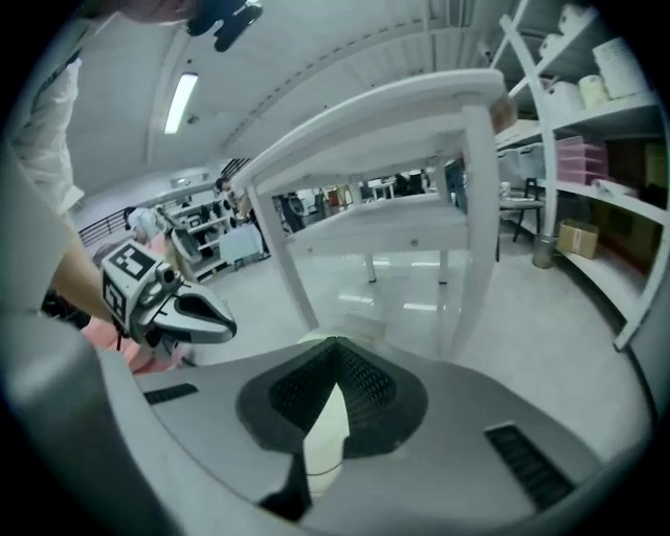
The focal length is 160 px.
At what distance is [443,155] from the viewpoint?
52.2 centimetres

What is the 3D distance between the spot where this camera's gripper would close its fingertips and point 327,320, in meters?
0.924

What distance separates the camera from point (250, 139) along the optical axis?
314.9 cm

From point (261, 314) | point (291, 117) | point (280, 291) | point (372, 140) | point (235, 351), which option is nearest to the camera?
point (372, 140)

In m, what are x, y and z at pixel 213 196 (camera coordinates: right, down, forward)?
(-3.149, -1.637, 3.210)

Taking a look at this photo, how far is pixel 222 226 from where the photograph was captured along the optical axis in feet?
10.574

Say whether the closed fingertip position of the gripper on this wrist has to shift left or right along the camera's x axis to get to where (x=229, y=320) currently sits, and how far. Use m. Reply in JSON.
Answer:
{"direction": "left", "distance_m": 0.140}

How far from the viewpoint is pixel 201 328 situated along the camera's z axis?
14.4cm

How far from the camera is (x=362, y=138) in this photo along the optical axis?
0.219 meters

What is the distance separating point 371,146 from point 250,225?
9.318ft

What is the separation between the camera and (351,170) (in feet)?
2.284

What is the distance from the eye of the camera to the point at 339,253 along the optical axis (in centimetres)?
37.9

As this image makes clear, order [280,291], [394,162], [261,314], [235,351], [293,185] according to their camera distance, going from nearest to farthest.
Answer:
1. [293,185]
2. [394,162]
3. [235,351]
4. [261,314]
5. [280,291]

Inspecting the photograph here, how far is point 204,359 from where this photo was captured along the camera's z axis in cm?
80.4

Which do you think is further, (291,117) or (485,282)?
(291,117)

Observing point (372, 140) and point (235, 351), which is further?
point (235, 351)

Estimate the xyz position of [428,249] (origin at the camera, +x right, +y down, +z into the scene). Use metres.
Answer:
(0.171, -0.022, 0.274)

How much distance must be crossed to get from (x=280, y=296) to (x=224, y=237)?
1911 millimetres

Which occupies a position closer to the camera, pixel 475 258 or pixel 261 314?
pixel 475 258

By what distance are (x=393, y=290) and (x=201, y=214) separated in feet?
12.863

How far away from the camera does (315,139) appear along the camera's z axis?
250 mm

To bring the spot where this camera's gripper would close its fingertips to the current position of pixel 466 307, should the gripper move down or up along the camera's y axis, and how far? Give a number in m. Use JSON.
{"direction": "down", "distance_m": 0.045}

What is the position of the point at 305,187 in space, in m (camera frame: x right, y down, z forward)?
(-0.127, -0.283, 0.573)

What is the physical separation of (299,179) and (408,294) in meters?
0.909

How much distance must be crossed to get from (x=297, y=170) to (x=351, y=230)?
175 millimetres

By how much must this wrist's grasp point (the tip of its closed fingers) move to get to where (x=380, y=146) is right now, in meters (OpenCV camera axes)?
(0.075, -0.237, 0.109)

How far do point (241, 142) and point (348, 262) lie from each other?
4.218 metres
